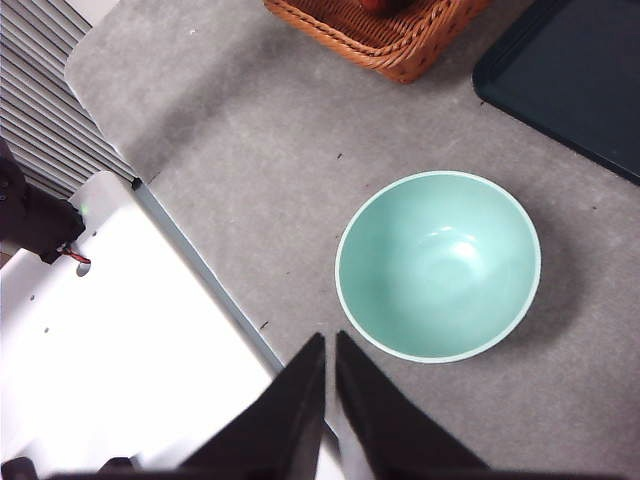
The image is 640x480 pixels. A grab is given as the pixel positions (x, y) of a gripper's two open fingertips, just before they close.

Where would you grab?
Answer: [[469, 248], [538, 194]]

